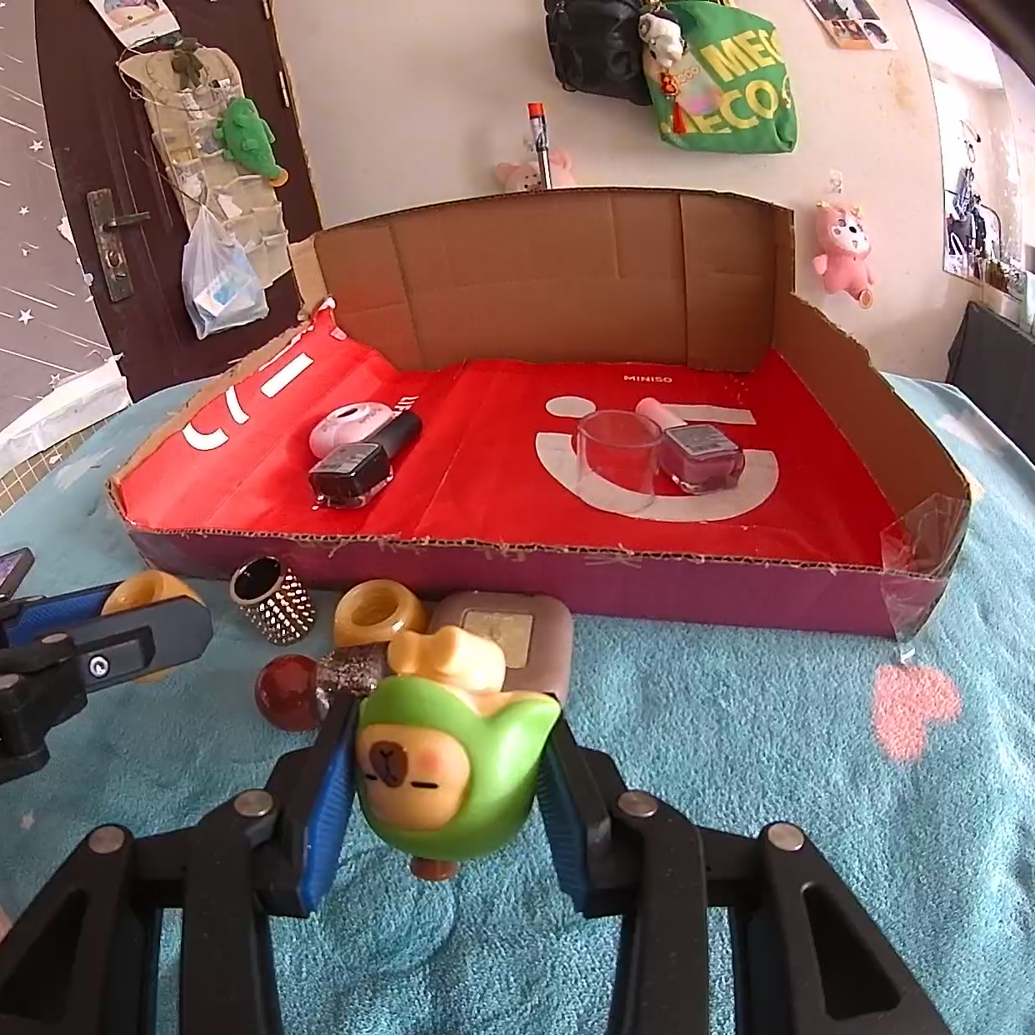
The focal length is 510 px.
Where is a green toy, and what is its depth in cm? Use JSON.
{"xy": [448, 757], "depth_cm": 8.6}
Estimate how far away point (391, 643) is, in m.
0.11
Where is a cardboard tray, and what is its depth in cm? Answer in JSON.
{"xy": [582, 276], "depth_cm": 31.0}
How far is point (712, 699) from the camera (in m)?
0.15
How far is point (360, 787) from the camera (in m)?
0.10
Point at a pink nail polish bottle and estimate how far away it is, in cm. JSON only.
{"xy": [698, 457], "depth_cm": 20.9}
